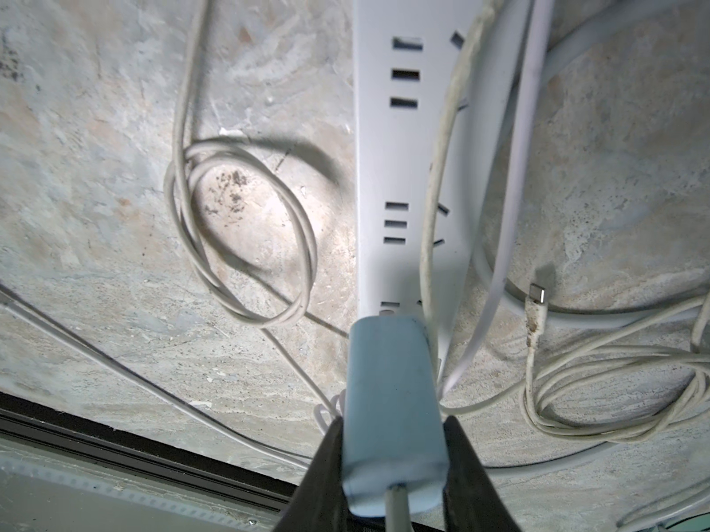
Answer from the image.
What's the as-the-crow-flies distance from the white power strip at column 399, row 160 to the white lead at column 396, row 509? 3.4 in.
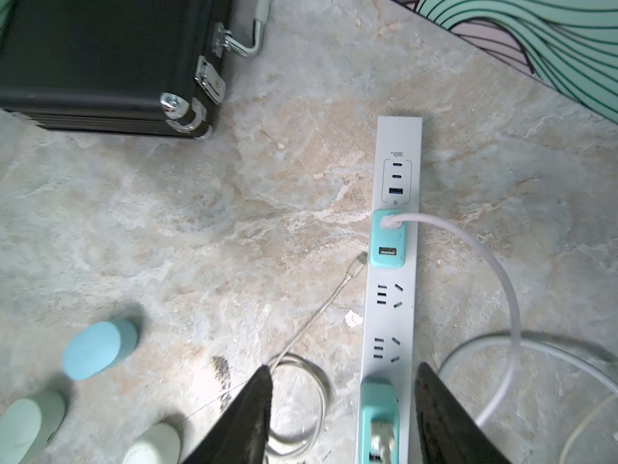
What's the as-the-crow-flies distance from the spot at pixel column 559, row 412 to the power strip at column 399, row 136? 10.9 in.
